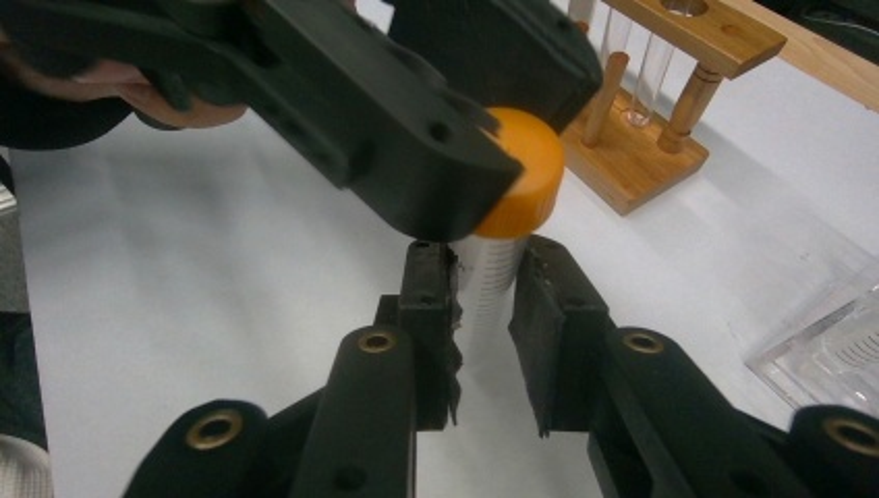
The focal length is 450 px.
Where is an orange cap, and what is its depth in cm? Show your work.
Location: (525, 140)
Endpoints: (515, 236), (529, 115)
Apparent size = √((529 - 515)² + (236 - 115)²) = 122 px
Real size ≈ 2.2 cm
Depth = focal length × real size / apparent size = 450 × 2.2 / 122 = 8.1 cm
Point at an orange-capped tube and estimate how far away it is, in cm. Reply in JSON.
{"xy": [490, 250], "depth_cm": 8.2}
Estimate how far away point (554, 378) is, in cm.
7.9
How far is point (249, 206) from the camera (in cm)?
25.5
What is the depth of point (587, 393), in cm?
7.9
